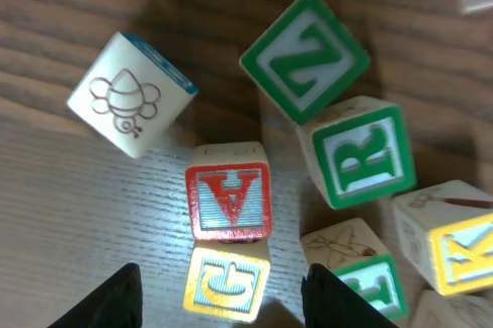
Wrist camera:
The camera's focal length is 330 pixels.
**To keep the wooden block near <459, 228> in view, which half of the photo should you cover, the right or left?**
Left

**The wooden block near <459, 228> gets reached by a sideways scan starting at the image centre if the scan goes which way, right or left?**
Right

